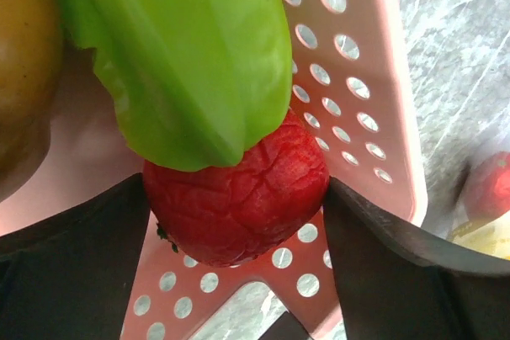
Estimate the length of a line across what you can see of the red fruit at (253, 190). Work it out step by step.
Actual size ≈ 5.9 cm
Endpoints: (157, 224), (326, 166)
Apparent size = sqrt((326 - 157)^2 + (224 - 166)^2) = 179 px
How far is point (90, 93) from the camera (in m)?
0.13
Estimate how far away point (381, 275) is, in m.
0.08
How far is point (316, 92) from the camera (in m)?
0.12
